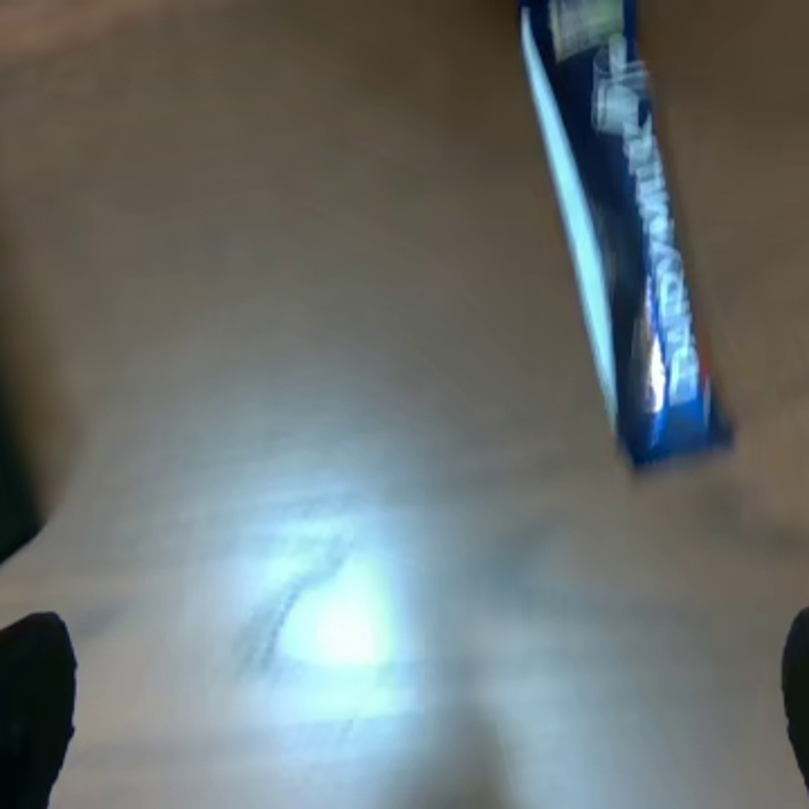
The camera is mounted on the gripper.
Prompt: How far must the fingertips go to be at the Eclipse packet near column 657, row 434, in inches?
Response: 5.6 inches.

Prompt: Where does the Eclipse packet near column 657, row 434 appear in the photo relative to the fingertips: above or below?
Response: Above.

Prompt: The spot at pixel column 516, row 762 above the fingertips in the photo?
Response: No.

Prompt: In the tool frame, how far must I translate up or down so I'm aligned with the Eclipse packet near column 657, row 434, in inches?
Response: 1.1 inches down.

